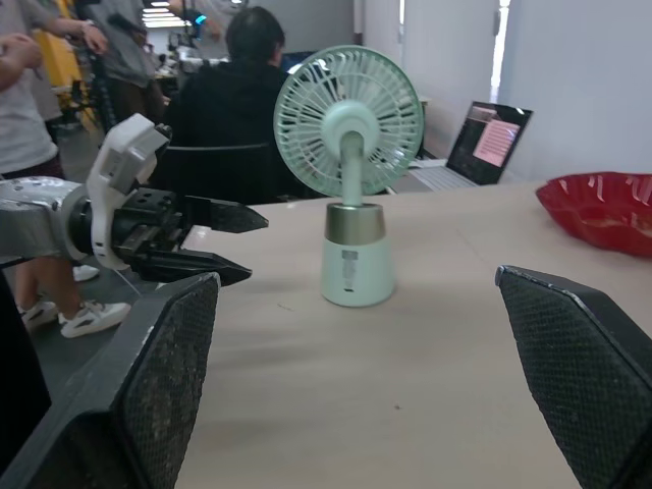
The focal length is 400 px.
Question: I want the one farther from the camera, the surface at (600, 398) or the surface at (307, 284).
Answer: The surface at (307, 284)

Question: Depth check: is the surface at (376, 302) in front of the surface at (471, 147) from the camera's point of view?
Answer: Yes

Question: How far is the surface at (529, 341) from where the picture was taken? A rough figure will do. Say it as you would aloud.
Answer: Nine centimetres

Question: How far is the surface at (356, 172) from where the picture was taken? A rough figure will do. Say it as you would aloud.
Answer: Thirty-seven centimetres

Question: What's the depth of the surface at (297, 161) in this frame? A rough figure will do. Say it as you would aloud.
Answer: Thirty-nine centimetres

